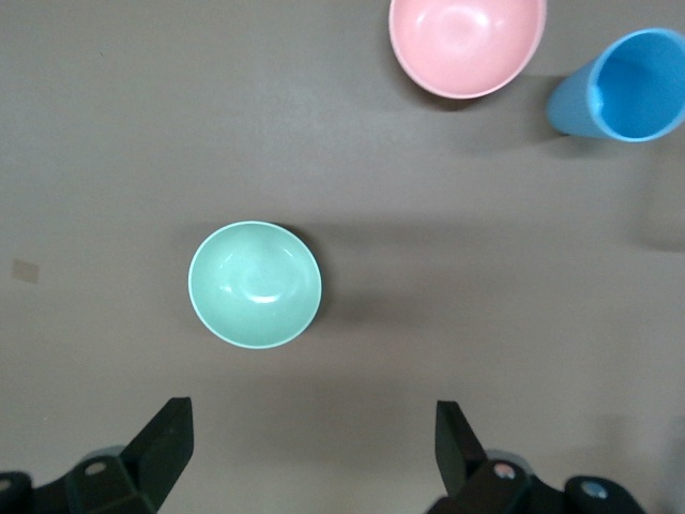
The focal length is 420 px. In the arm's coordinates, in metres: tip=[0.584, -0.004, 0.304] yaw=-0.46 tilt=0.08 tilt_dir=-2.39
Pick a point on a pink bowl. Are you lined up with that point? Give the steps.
Pink bowl: pixel (462, 48)
Spot straight below the gripper: (340, 259)
Error right in the image ~ 0.122 m
Error up in the image ~ 0.213 m
Image right, in the arm's axes = (cos(yaw), sin(yaw)) = (cos(-0.46), sin(-0.46)) = (0.896, -0.444)
Image up, in the arm's axes = (-sin(yaw), cos(yaw)) = (0.444, 0.896)
Move = error right * image right + error up * image up = 0.122 * (0.896, -0.444) + 0.213 * (0.444, 0.896) = (0.204, 0.137) m
New position = tip + move = (0.584, -0.004) + (0.204, 0.137) = (0.788, 0.133) m
Distance to move = sqrt(0.204**2 + 0.137**2) = 0.246 m
Lined up (within 0.02 m)? 0.246 >= 0.02, so no
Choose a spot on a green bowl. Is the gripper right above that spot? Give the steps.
Green bowl: pixel (253, 275)
Spot straight below the gripper: (340, 259)
Error right in the image ~ -0.099 m
Error up in the image ~ -0.017 m
Image right, in the arm's axes = (cos(yaw), sin(yaw)) = (cos(-0.46), sin(-0.46)) = (0.896, -0.444)
Image up, in the arm's axes = (-sin(yaw), cos(yaw)) = (0.444, 0.896)
Move = error right * image right + error up * image up = -0.099 * (0.896, -0.444) + (-0.017) * (0.444, 0.896) = (-0.096, 0.029) m
New position = tip + move = (0.584, -0.004) + (-0.096, 0.029) = (0.488, 0.025) m
Distance to move = sqrt((-0.096)**2 + 0.029**2) = 0.100 m
Lined up (within 0.02 m)? 0.100 >= 0.02, so no
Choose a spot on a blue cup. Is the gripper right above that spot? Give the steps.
Blue cup: pixel (626, 95)
Spot straight below the gripper: (340, 259)
Error right in the image ~ 0.271 m
Error up in the image ~ 0.164 m
Image right, in the arm's axes = (cos(yaw), sin(yaw)) = (cos(-0.46), sin(-0.46)) = (0.896, -0.444)
Image up, in the arm's axes = (-sin(yaw), cos(yaw)) = (0.444, 0.896)
Move = error right * image right + error up * image up = 0.271 * (0.896, -0.444) + 0.164 * (0.444, 0.896) = (0.316, 0.027) m
New position = tip + move = (0.584, -0.004) + (0.316, 0.027) = (0.900, 0.023) m
Distance to move = sqrt(0.316**2 + 0.027**2) = 0.317 m
Lined up (within 0.02 m)? 0.317 >= 0.02, so no
